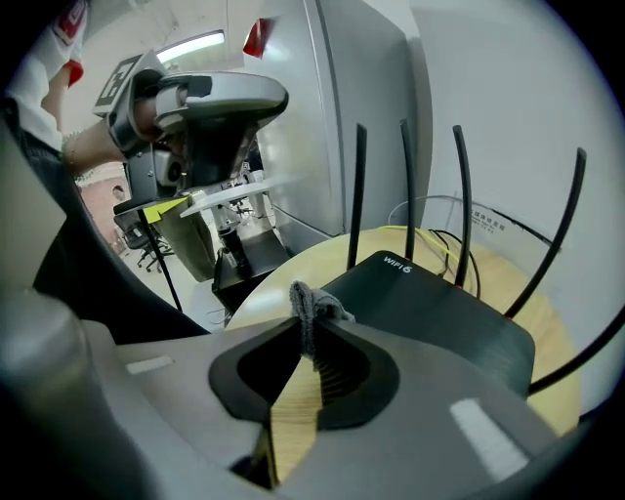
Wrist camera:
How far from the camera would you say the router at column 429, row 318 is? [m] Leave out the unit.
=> 0.113
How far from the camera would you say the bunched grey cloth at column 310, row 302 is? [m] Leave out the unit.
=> 0.102
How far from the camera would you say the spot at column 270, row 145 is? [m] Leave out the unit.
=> 0.491
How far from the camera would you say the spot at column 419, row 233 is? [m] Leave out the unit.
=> 0.290
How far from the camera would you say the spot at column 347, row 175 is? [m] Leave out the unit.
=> 0.343
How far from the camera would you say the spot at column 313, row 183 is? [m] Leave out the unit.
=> 0.378
